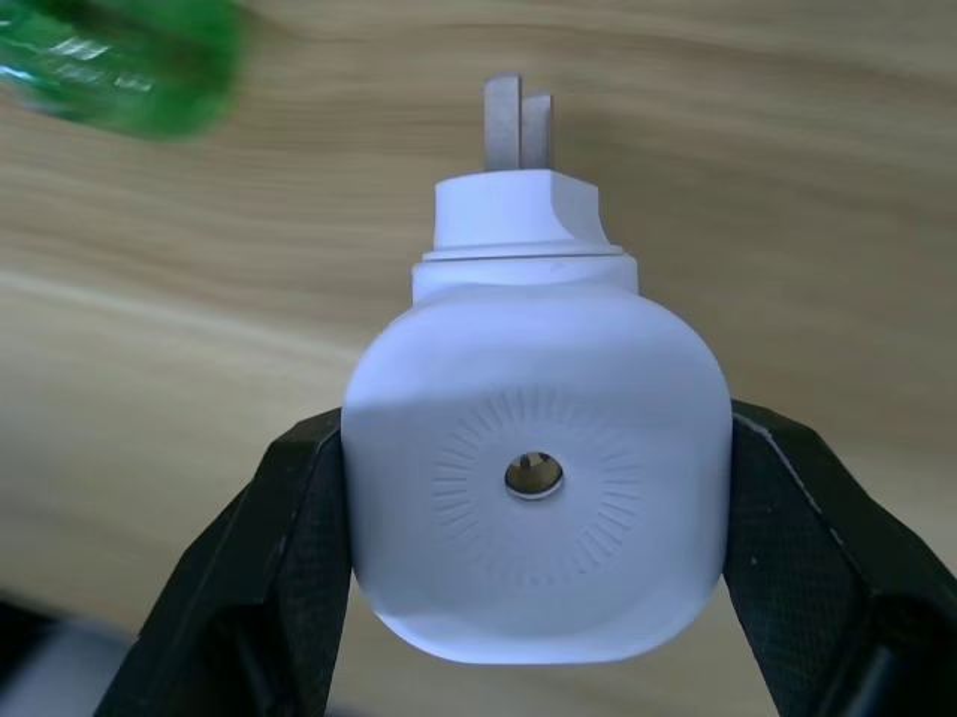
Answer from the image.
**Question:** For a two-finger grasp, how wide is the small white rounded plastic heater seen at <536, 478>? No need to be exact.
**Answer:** Roughly 5 centimeters.

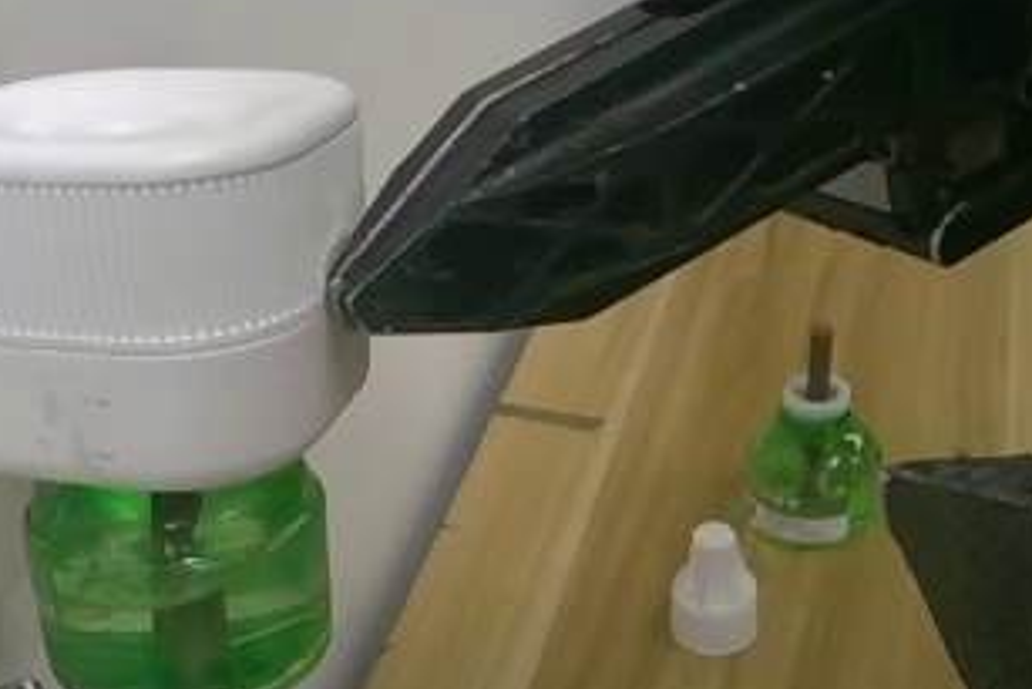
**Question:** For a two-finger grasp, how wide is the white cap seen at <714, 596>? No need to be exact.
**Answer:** Roughly 3 centimeters.

